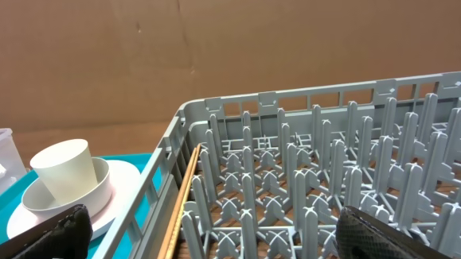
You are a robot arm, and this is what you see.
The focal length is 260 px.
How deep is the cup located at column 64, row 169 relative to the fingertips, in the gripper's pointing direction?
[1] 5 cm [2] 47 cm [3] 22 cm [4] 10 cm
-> [3]
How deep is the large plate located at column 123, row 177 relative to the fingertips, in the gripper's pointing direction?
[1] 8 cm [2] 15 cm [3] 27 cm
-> [3]
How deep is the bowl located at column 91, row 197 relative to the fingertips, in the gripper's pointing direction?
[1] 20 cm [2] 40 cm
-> [1]
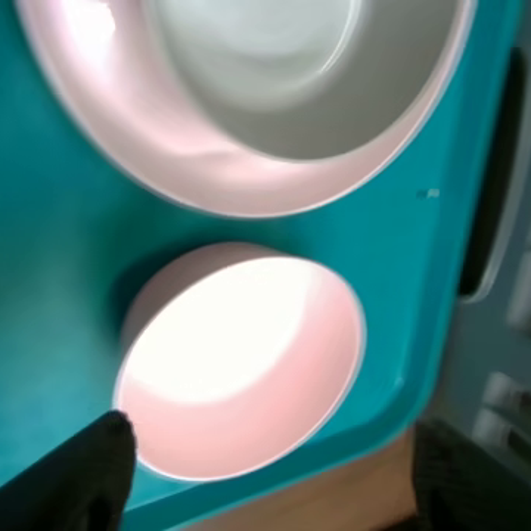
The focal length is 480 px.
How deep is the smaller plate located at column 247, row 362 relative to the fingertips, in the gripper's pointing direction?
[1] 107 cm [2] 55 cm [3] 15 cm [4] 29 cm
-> [3]
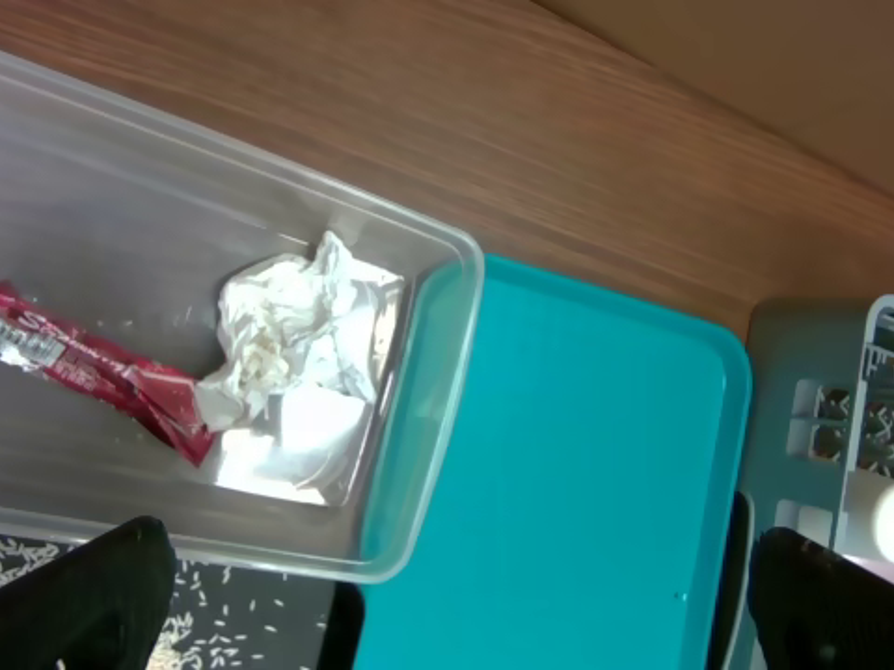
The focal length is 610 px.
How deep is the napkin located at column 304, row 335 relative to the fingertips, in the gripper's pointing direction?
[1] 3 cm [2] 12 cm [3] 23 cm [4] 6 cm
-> [3]
